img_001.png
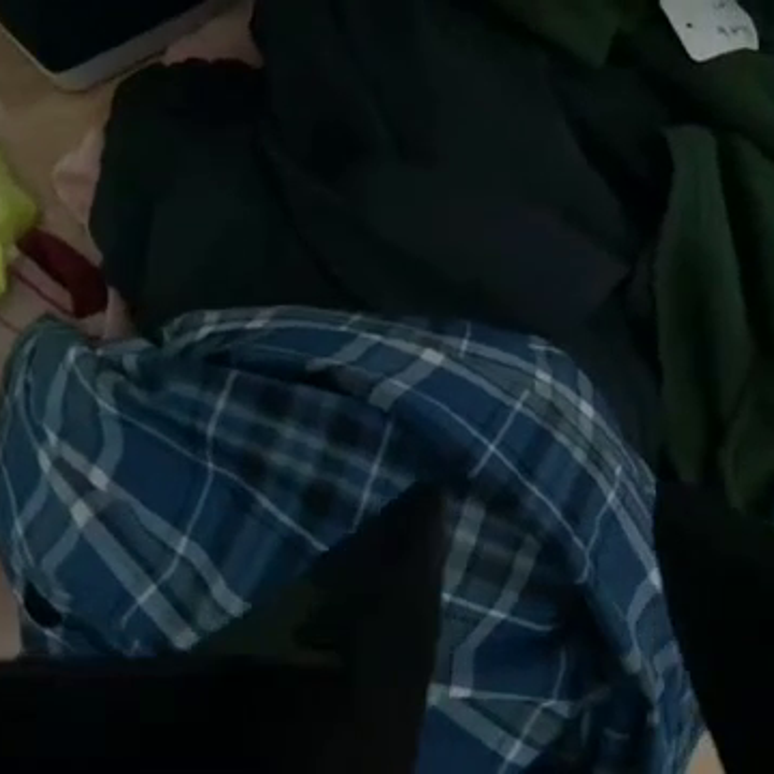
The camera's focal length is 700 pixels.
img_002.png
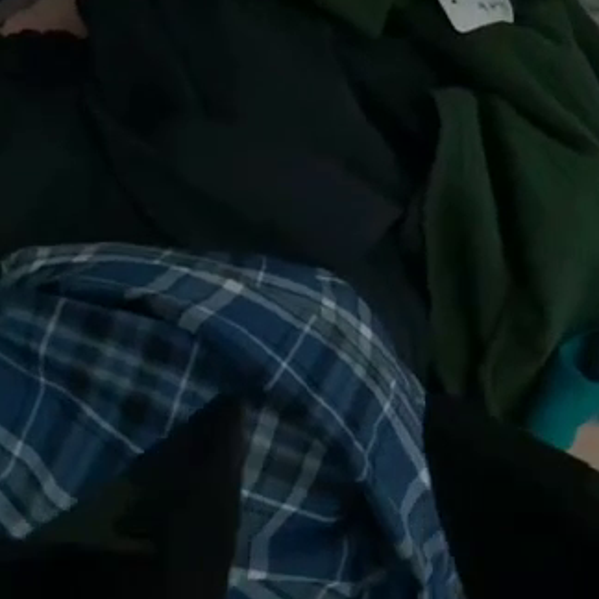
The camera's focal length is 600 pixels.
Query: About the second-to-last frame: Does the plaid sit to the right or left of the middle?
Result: left
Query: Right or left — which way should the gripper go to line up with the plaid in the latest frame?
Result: left
